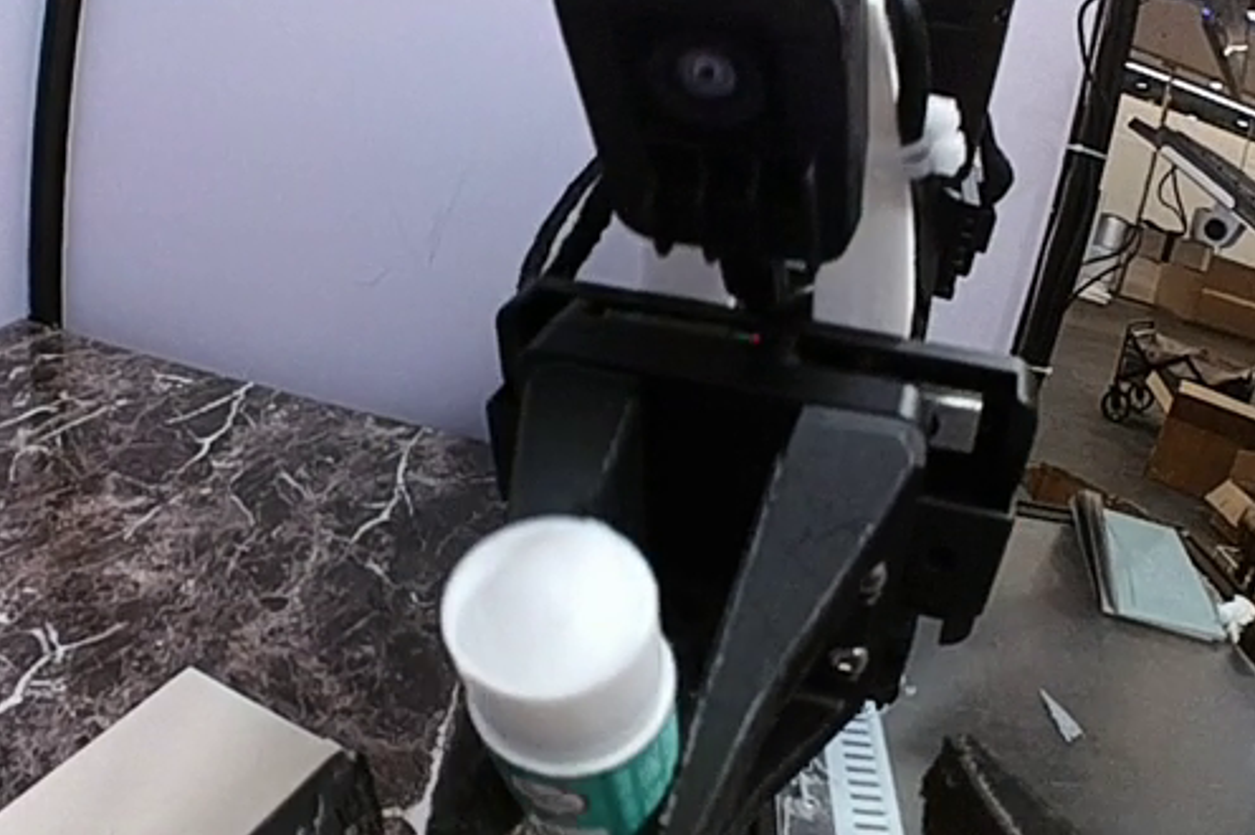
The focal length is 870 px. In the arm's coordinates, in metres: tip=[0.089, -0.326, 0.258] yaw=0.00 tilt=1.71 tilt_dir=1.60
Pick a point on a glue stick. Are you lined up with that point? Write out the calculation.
Glue stick: at (552, 638)
Where the gripper would land if lowered vertically: (655, 798)
Error right in the image ≈ -0.016 m
Error up in the image ≈ -0.008 m (measured parallel to the ground, though from here the point appears above the landing spot)
Image right, in the arm's axes = (cos(yaw), sin(yaw)) = (cos(0.00), sin(0.00)) = (1.000, 0.000)
Image up, in the arm's axes = (-sin(yaw), cos(yaw)) = (0.000, 1.000)
Move = error right × image right + error up × image up = -0.016 × (1.000, 0.000) + (-0.008) × (0.000, 1.000) = (-0.016, -0.008) m
New position = tip + move = (0.089, -0.326) + (-0.016, -0.008) = (0.073, -0.334) m
Distance to move = √((-0.016)² + (-0.008)²) = 0.018 m
Lined up (within 0.02 m)? 0.018 < 0.02, so yes
